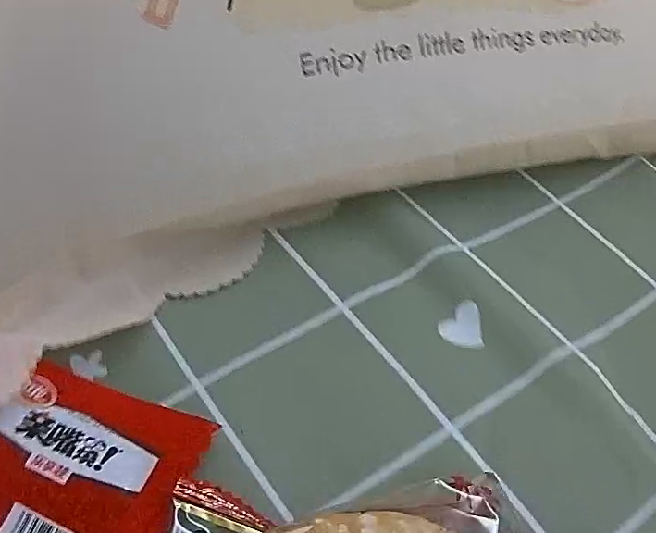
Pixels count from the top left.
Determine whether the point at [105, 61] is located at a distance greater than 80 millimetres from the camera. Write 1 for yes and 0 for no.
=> 1
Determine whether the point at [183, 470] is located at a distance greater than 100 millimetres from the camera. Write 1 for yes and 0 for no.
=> 1
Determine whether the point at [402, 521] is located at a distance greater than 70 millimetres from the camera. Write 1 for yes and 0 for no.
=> 1
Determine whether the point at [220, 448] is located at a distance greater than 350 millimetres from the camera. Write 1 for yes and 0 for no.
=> 0
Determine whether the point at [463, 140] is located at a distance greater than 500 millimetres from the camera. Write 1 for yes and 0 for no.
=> 0
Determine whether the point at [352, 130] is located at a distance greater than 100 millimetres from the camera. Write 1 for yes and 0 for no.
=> 1
